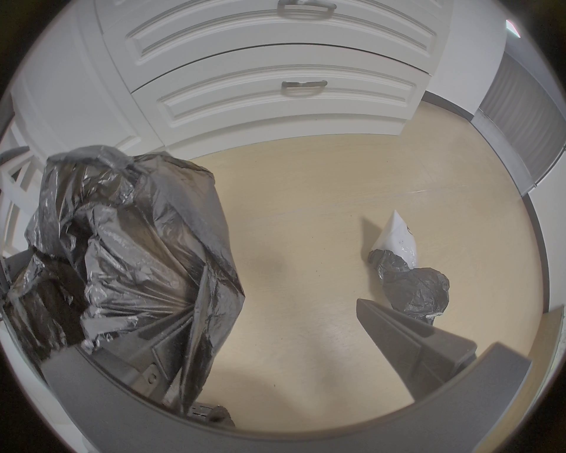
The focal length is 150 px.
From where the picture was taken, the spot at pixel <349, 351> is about 21.4 cm away.
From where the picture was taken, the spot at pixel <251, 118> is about 34.4 cm away.
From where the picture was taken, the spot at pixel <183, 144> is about 36.3 cm away.
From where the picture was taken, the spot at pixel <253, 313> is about 25.1 cm away.
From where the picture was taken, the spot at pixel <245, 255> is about 29.5 cm away.
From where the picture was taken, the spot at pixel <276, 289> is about 26.7 cm away.
